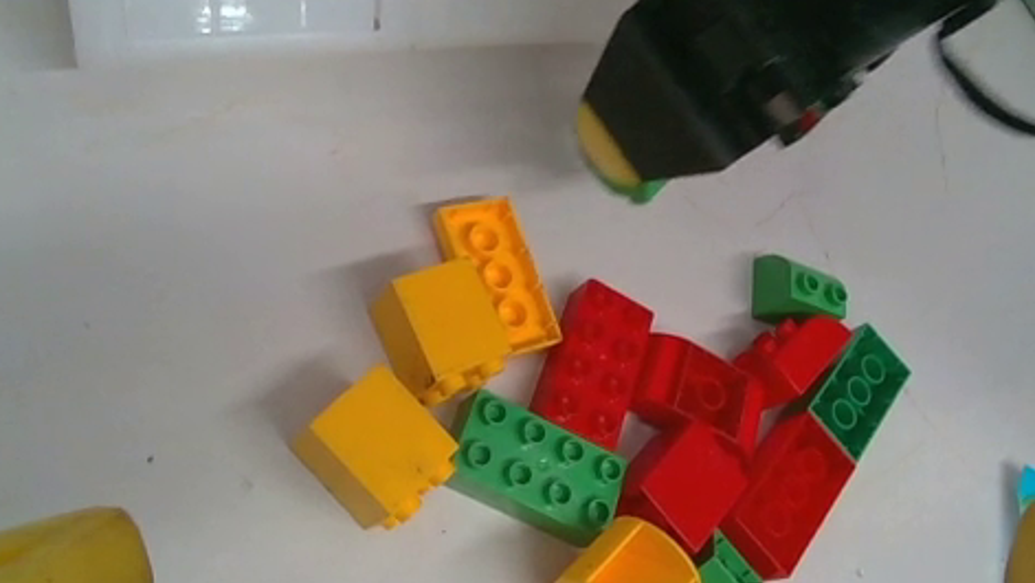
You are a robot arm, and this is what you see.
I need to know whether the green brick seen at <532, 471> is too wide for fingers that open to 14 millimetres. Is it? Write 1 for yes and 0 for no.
1
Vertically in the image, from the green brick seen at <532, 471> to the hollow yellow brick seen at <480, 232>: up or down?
Up
